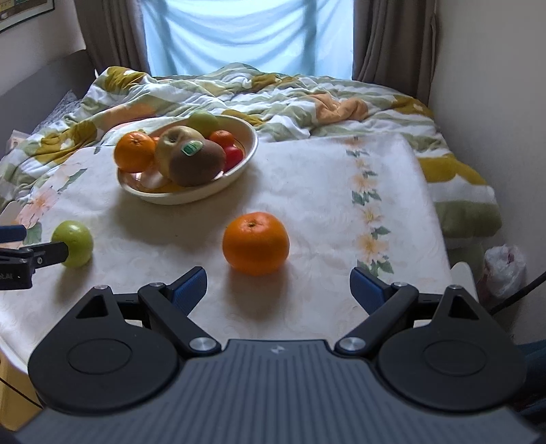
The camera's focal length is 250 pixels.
Prompt: What's the z-distance of the cream bowl near (191, 195) from the camera?
Response: 25.7 cm

Prompt: Find the depth of the loose orange near (256, 243).
Response: 19.6 cm

Prompt: Estimate the camera's range to the surface at (327, 73).
Response: 134.6 cm

Prompt: Who is nearer to the camera, the surface at (486, 267) or the surface at (414, 196)?
Response: The surface at (414, 196)

Prompt: Quick one: depth of the surface at (222, 123)?
Response: 37.2 cm

Prompt: Is the surface at (93, 203) more in the foreground than the surface at (359, 118)? Reply YES or NO.
Response: YES

Prompt: Any idea how far the loose orange near (256, 243) is from the cream bowl near (191, 195)?
Response: 10.4 cm

Prompt: Can you tell if the surface at (354, 60) is more than 60 cm away from the camera? Reply YES or NO.
Response: YES

